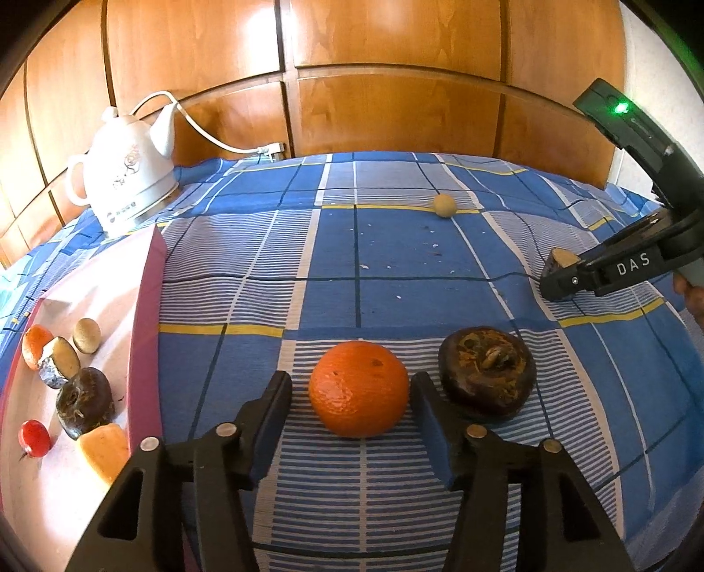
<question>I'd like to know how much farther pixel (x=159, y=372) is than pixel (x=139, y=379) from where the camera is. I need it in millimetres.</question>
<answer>27 millimetres</answer>
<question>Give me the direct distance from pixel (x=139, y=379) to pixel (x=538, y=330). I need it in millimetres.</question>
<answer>224 millimetres</answer>
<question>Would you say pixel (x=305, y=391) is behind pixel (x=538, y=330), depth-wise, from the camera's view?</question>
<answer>No</answer>
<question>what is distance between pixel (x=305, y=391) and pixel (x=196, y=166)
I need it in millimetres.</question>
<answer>511 millimetres</answer>
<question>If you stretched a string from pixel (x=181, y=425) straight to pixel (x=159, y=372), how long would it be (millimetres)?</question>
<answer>39 millimetres</answer>
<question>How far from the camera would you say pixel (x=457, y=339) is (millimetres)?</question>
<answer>115 millimetres</answer>
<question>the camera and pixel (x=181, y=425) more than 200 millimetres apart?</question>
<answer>No</answer>
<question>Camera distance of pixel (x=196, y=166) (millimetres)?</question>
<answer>412 millimetres</answer>
